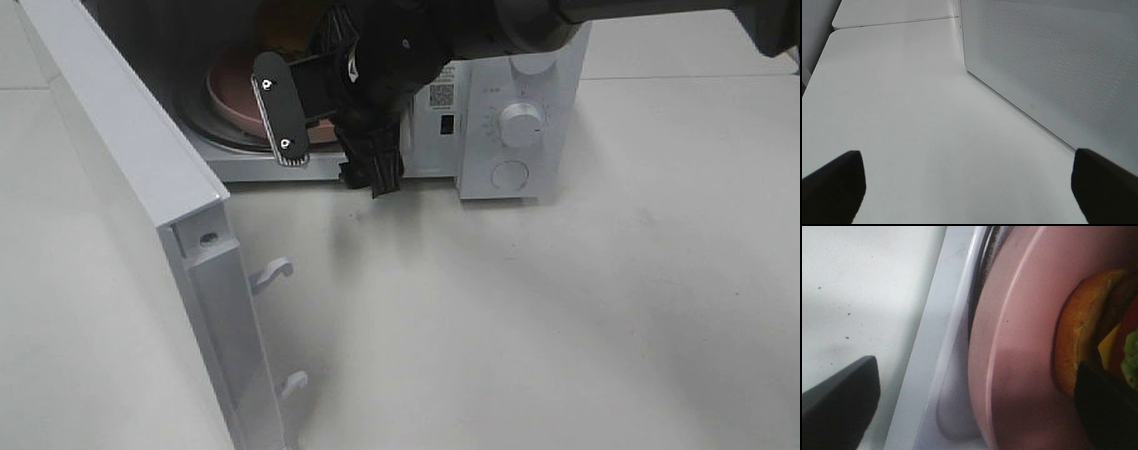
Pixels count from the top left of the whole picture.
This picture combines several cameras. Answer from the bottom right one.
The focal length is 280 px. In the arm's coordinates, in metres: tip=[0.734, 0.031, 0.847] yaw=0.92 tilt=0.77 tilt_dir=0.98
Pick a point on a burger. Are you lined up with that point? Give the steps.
Burger: pixel (1117, 324)
Where the gripper would land if it went straight down: (889, 327)
Gap right in the picture ≈ 0.100 m
Gap up in the picture ≈ 0.003 m
Picture right, in the arm's axes = (cos(yaw), sin(yaw)) = (cos(0.92), sin(0.92)) = (0.606, 0.796)
Picture up, in the arm's axes = (-sin(yaw), cos(yaw)) = (-0.796, 0.606)
Move = gap right * picture right + gap up * picture up = 0.100 * (0.606, 0.796) + 0.003 * (-0.796, 0.606) = (0.058, 0.081) m
New position = tip + move = (0.734, 0.031) + (0.058, 0.081) = (0.792, 0.112) m
Length of the move = sqrt(0.058^2 + 0.081^2) = 0.100 m
Lined up (within 0.02 m)? 0.100 >= 0.02, so no
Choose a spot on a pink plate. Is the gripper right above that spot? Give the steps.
Pink plate: pixel (1031, 299)
Where the gripper would land if it went straight down: (889, 327)
Gap right in the picture ≈ 0.075 m
Gap up in the picture ≈ 0.014 m
Picture right, in the arm's axes = (cos(yaw), sin(yaw)) = (cos(0.92), sin(0.92)) = (0.606, 0.796)
Picture up, in the arm's axes = (-sin(yaw), cos(yaw)) = (-0.796, 0.606)
Move = gap right * picture right + gap up * picture up = 0.075 * (0.606, 0.796) + 0.014 * (-0.796, 0.606) = (0.034, 0.068) m
New position = tip + move = (0.734, 0.031) + (0.034, 0.068) = (0.768, 0.099) m
Length of the move = sqrt(0.034^2 + 0.068^2) = 0.076 m
Lined up (within 0.02 m)? 0.076 >= 0.02, so no
